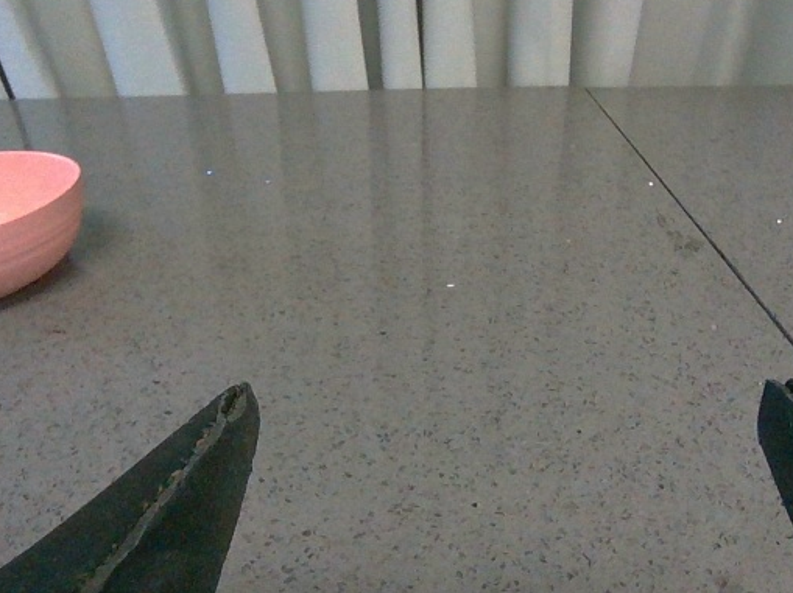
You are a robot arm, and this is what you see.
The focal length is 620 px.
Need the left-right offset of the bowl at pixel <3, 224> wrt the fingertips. It comes to 8.9 inches left.
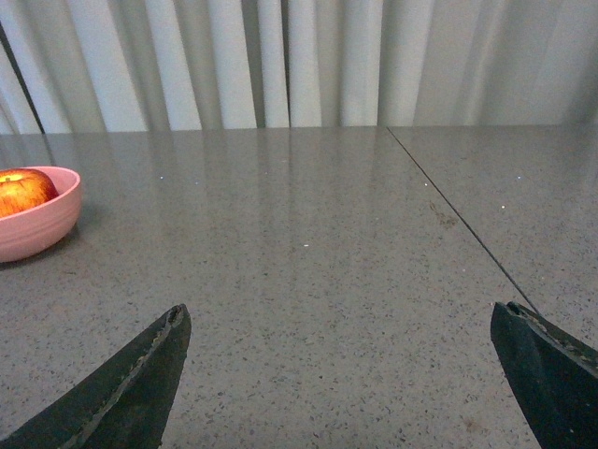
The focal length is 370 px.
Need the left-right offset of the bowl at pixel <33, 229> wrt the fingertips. It comes to 9.3 inches left.
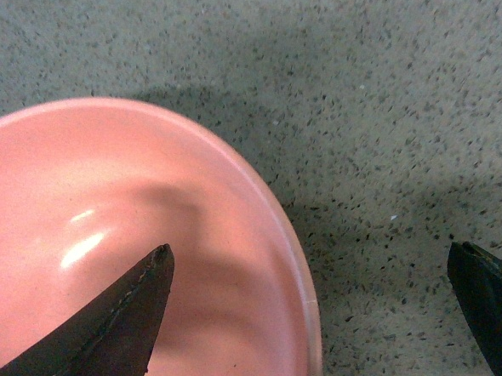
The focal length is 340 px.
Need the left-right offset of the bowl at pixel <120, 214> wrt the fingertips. It comes to 2.8 inches left.
